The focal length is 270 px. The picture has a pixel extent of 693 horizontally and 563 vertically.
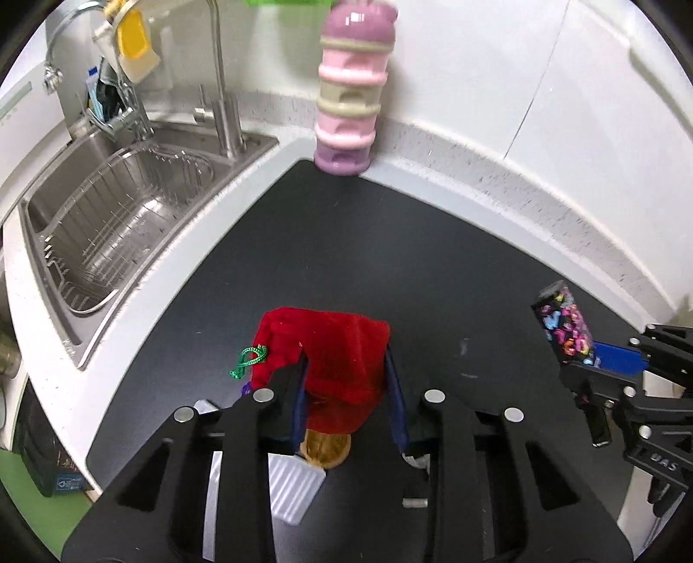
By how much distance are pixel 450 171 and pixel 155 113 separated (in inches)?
27.01

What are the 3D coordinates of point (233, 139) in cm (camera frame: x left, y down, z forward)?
(16.0, -20.0, 31.7)

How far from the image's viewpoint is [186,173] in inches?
13.77

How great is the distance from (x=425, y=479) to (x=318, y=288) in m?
0.18

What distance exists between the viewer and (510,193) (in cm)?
30.5

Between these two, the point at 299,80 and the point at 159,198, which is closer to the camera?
the point at 299,80

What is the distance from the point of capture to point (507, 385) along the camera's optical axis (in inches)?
7.84

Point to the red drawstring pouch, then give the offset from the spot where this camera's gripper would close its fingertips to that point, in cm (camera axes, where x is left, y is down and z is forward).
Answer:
[334,360], offset (0.5, -0.3, -2.8)

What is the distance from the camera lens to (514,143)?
259 mm

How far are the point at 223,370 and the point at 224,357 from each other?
11 millimetres

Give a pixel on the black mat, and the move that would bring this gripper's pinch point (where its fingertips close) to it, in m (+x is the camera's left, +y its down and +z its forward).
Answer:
(390,260), offset (-0.043, -0.054, 0.126)

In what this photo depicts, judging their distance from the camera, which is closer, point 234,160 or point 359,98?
point 359,98

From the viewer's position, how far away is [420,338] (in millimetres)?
218

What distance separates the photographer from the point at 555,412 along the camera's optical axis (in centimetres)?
18.3

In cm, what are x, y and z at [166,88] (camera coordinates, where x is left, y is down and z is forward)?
(40.8, -43.7, 38.1)

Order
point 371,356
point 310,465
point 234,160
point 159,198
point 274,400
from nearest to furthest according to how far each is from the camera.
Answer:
point 274,400 < point 371,356 < point 310,465 < point 234,160 < point 159,198

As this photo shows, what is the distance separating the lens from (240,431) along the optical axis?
0.203 ft

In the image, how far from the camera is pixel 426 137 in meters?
0.31

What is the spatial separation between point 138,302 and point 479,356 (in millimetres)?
329
